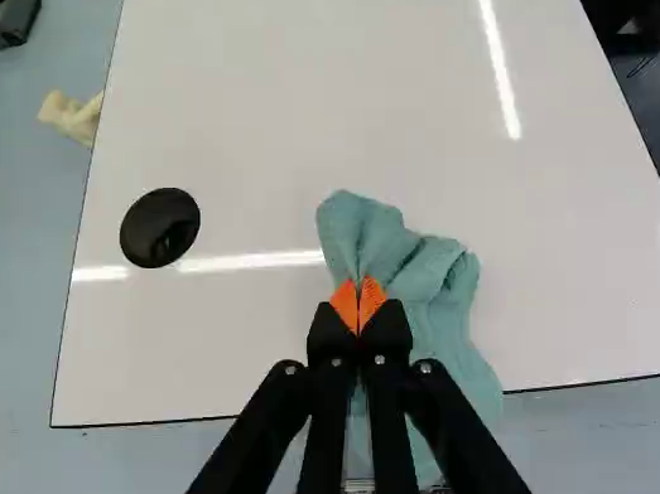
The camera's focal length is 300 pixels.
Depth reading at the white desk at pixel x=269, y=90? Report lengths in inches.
14 inches.
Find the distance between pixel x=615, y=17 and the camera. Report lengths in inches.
38 inches.
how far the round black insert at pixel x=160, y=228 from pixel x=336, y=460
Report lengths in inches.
11 inches.
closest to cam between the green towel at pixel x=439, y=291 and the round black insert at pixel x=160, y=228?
The green towel.
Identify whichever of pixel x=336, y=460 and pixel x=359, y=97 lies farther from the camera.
Pixel x=359, y=97.
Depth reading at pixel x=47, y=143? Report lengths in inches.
57 inches.
